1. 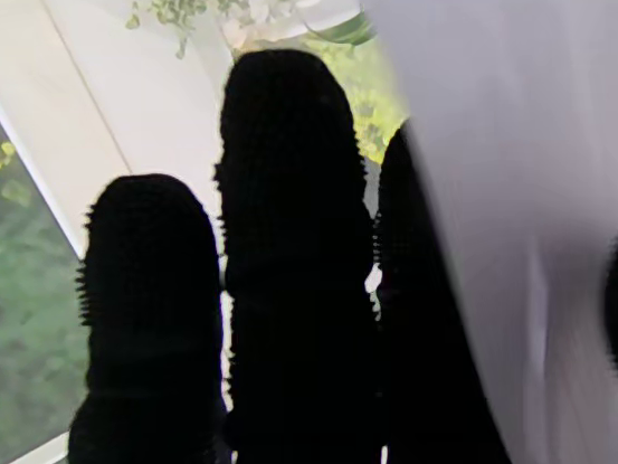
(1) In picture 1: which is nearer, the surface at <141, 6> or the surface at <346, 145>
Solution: surface at <346, 145>
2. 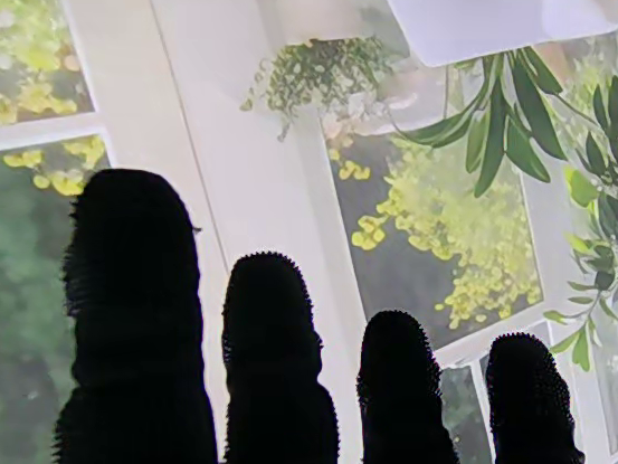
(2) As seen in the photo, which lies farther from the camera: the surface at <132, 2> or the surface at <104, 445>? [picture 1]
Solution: surface at <132, 2>
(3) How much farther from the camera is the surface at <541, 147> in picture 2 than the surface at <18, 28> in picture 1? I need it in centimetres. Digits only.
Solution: 16
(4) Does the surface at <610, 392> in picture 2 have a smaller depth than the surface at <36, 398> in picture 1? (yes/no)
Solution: no
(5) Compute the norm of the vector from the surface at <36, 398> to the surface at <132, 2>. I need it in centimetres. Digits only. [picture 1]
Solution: 24
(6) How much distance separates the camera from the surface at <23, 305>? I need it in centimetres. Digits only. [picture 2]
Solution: 36
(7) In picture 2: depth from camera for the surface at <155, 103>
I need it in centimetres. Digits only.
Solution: 39
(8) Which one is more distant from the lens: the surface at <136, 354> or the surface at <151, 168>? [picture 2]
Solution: surface at <151, 168>
